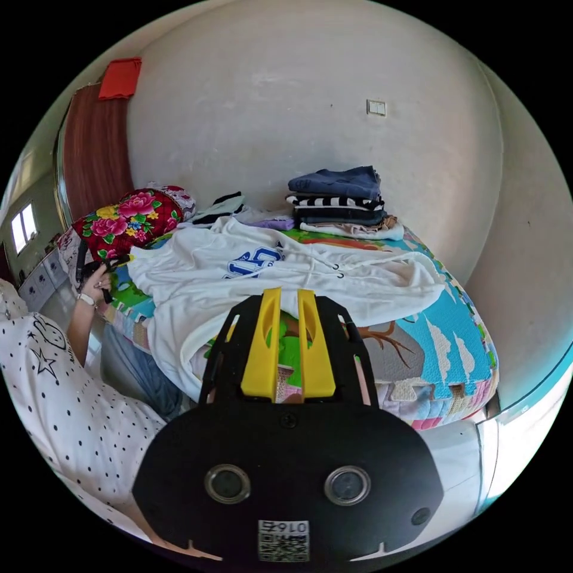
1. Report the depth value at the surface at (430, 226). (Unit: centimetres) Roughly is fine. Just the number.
88
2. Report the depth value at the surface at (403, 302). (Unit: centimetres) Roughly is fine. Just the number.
33
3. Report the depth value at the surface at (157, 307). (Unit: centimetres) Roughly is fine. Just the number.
35
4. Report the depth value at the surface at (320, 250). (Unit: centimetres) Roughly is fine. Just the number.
55
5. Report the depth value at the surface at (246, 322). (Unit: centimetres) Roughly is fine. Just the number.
9
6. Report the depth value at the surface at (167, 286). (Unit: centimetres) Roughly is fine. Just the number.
43
